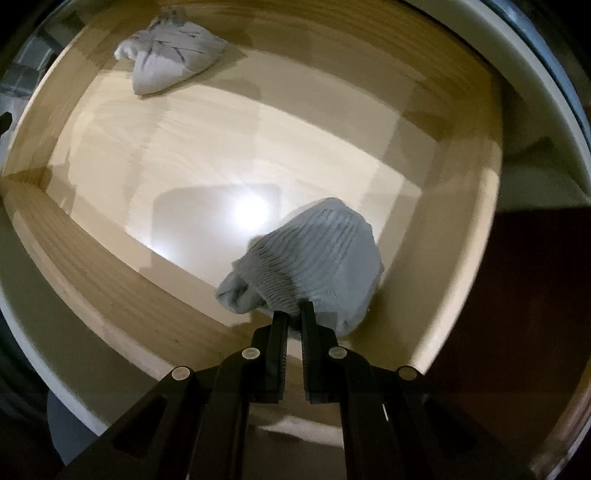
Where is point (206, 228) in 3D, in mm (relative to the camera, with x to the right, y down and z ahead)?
(-61, -15, 150)

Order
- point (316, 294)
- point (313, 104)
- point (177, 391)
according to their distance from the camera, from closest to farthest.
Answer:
1. point (177, 391)
2. point (316, 294)
3. point (313, 104)

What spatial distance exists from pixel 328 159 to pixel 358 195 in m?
0.033

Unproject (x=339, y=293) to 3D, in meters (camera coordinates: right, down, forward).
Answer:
(0.023, 0.022, 0.114)

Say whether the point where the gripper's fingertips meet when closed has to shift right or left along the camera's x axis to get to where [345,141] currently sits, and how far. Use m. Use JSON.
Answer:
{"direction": "right", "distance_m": 0.037}

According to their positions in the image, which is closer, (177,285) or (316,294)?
(316,294)

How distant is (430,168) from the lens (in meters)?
0.154

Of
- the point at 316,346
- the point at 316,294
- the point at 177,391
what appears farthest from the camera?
the point at 316,294

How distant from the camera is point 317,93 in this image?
0.147 meters

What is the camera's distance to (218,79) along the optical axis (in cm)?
14.3

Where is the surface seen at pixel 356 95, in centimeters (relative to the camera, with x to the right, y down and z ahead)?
(5.0, -12.5, 14.8)

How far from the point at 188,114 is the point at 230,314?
159 mm

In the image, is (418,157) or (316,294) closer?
(316,294)

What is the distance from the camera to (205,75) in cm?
14.1

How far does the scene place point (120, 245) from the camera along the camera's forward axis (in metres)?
0.148

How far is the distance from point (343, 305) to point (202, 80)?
0.669ft

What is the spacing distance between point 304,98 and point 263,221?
0.331ft

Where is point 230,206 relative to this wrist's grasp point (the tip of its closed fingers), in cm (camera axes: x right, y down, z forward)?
(-4.5, -6.7, 2.1)

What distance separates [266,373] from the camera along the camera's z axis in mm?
70

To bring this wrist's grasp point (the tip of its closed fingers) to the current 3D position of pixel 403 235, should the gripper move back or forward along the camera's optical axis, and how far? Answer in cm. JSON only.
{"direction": "forward", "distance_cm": 2.7}

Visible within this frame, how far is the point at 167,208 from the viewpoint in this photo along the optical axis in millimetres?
148

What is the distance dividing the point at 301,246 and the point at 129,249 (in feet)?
0.462

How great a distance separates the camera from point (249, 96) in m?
0.145

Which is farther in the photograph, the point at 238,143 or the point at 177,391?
the point at 238,143

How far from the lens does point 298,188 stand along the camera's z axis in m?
0.151

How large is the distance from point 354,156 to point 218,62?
0.146 meters

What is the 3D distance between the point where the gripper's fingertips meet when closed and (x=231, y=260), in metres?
0.058
